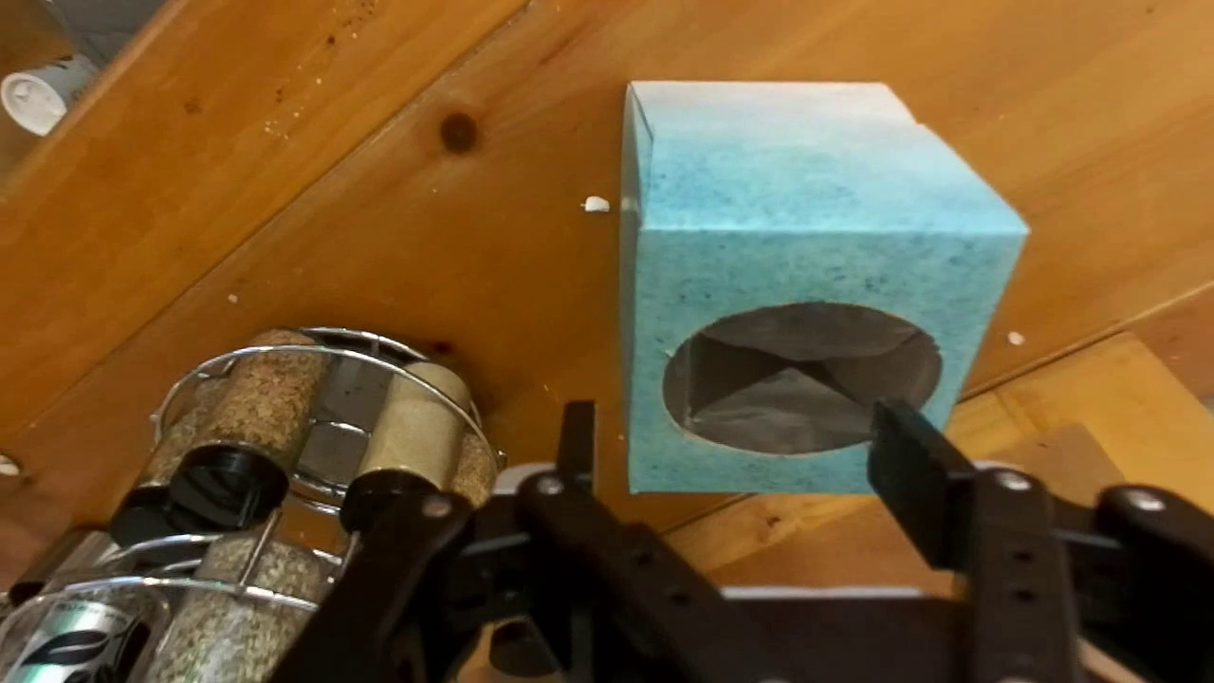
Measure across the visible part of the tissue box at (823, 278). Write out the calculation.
Physical size ≈ 16.2 cm
Endpoints: (822, 492), (824, 84)
Size in the image = √((824 − 822)² + (492 − 84)²) = 408 px
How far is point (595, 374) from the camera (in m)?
0.387
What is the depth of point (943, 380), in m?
0.211
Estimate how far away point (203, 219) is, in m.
0.332
